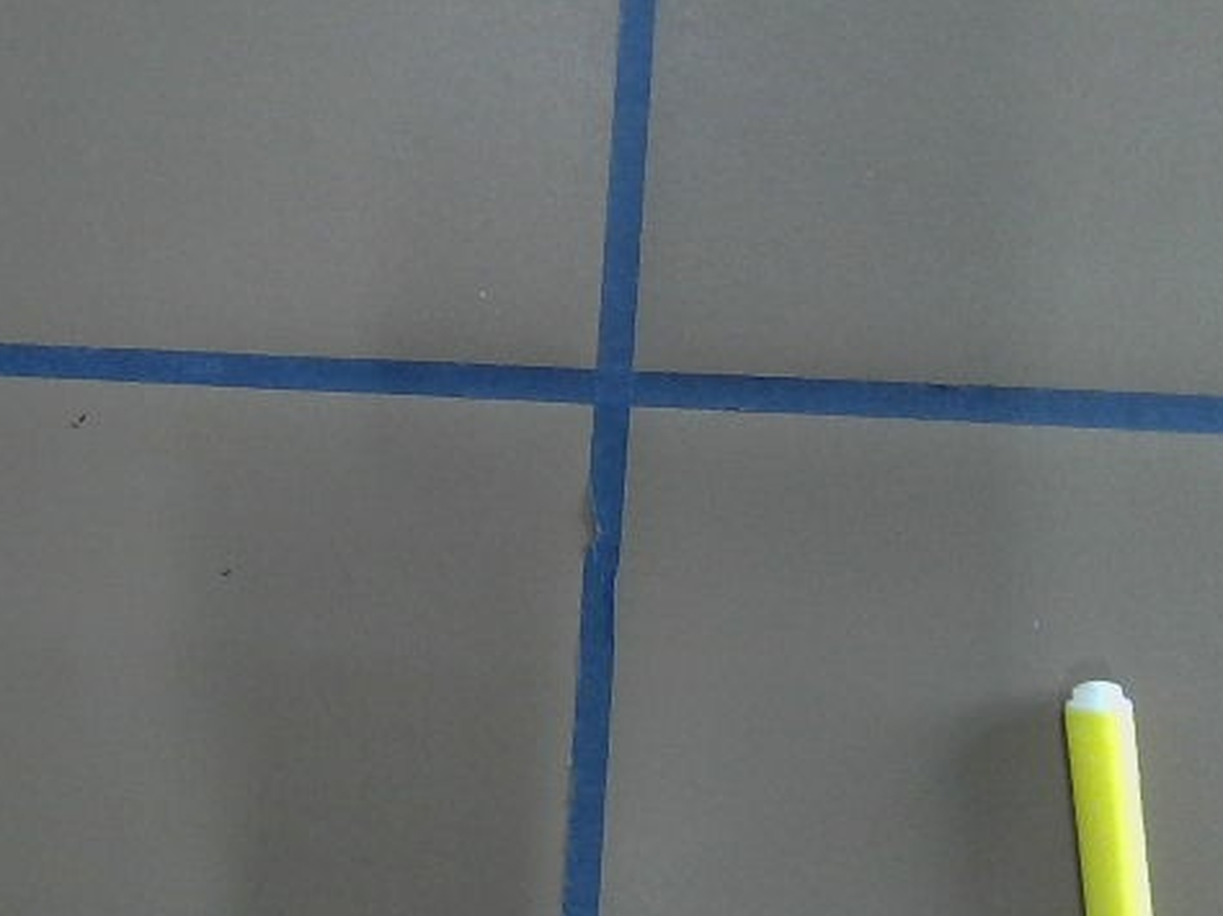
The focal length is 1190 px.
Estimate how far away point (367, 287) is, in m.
0.35
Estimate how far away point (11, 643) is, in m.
0.36
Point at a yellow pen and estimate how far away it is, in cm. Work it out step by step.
Pixel: (1100, 708)
Edges: (1084, 889), (1148, 882)
Apparent span = sqrt((1148 - 1084)^2 + (889 - 882)^2) = 64 px
True span ≈ 1.6 cm
Distance = focal length * true span / apparent span = 1190 * 1.6 / 64 = 29.8 cm
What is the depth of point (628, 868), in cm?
33.3
